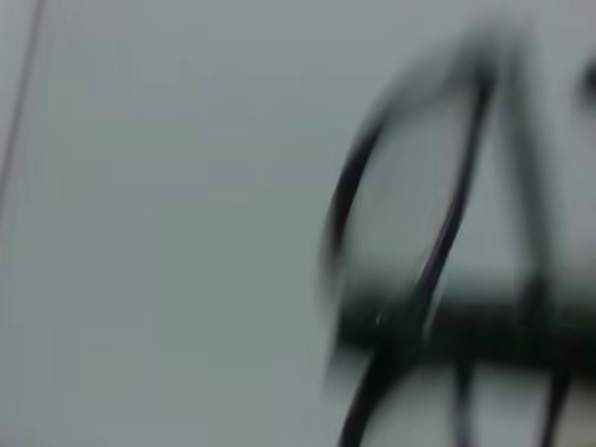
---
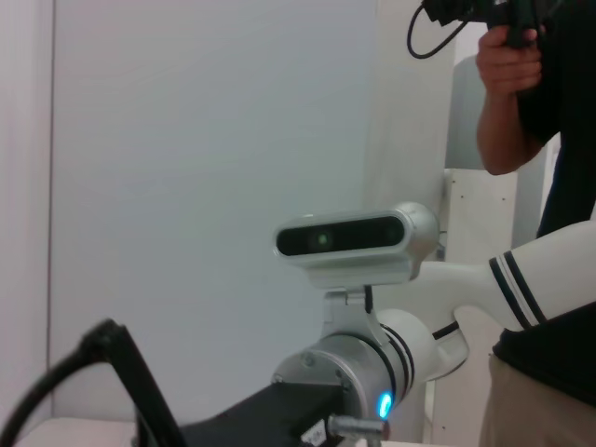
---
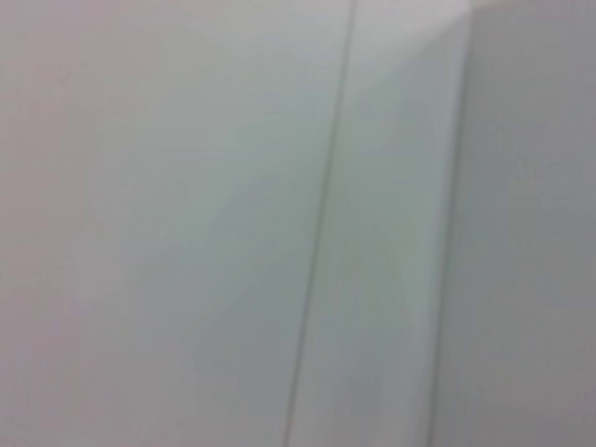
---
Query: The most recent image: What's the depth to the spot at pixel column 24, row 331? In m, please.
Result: 0.320
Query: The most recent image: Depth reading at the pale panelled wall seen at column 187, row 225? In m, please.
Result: 0.420
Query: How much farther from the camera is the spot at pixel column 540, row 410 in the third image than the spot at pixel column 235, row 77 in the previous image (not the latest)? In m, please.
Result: 0.101
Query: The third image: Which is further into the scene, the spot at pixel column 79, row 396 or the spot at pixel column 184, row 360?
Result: spot at pixel column 184, row 360
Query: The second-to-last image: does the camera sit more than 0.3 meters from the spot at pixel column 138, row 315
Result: Yes
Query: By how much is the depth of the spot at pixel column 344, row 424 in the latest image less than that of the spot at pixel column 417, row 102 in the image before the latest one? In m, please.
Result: 0.898
